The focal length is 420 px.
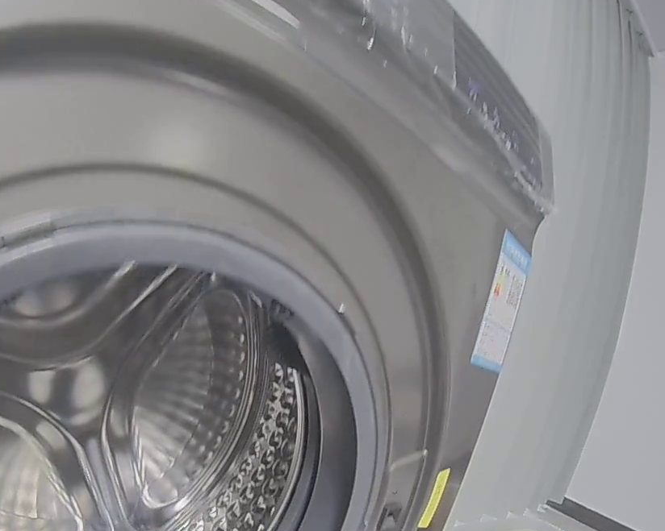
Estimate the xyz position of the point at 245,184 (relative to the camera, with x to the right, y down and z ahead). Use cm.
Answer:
(-3.9, -3.8, 19.7)

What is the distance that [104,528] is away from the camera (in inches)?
15.57

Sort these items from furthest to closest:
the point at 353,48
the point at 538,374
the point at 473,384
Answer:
the point at 538,374 → the point at 473,384 → the point at 353,48

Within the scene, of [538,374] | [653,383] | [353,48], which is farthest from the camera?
[653,383]

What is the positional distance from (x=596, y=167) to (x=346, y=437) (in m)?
1.891

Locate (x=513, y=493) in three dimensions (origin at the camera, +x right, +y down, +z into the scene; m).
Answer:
(0.818, 0.932, 1.567)

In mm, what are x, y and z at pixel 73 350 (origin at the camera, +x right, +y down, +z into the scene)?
(-265, 75, 374)

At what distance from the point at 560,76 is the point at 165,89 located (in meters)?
1.694

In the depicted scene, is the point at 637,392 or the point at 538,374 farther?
the point at 637,392

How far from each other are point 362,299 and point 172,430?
352 millimetres

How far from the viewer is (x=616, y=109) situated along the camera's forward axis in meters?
1.862

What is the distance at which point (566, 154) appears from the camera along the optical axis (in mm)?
1500

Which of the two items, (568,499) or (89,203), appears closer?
(89,203)

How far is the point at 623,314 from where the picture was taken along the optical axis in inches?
82.22

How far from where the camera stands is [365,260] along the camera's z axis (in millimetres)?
249

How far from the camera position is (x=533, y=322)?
4.679 ft

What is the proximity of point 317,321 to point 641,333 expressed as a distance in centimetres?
241.9

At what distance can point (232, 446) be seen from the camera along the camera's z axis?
0.513 metres

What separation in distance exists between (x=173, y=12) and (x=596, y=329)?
2.174 m

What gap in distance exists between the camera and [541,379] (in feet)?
5.056

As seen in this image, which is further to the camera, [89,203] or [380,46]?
[380,46]

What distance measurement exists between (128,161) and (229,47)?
6.6 centimetres

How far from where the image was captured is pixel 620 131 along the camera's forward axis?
189.4cm
